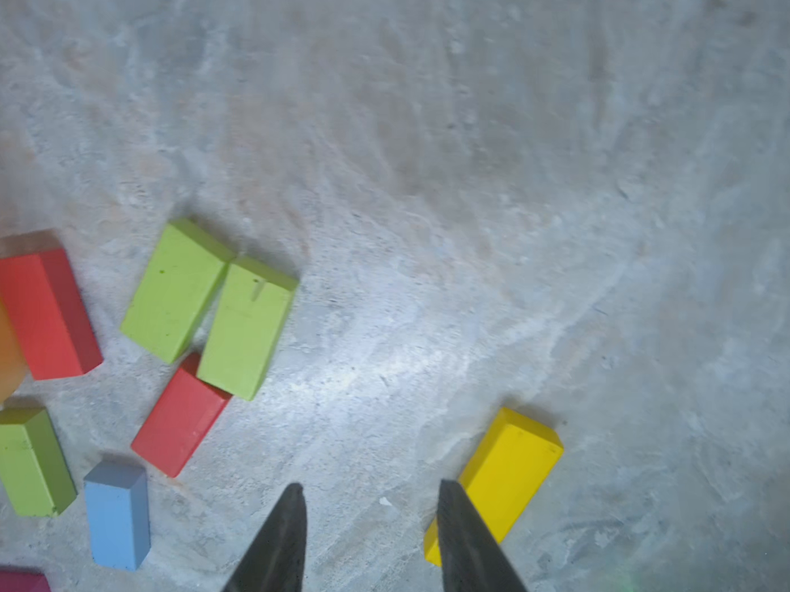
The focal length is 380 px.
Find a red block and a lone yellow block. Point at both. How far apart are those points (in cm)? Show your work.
Red block: at (180, 416), depth ≈ 19.5 cm
Lone yellow block: at (497, 485), depth ≈ 18.6 cm
Gap across the image ≈ 16.2 cm
Depth gap = 19.5 − 18.6 = 0.9 cm
Total distance = √(gap across the image² + depth gap²) = √(16.2² + 0.9²) = 16.2 cm
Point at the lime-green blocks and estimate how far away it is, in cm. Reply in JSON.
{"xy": [173, 293], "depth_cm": 17.6}
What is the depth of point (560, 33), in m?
0.146
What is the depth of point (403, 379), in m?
0.193
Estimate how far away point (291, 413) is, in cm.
20.5
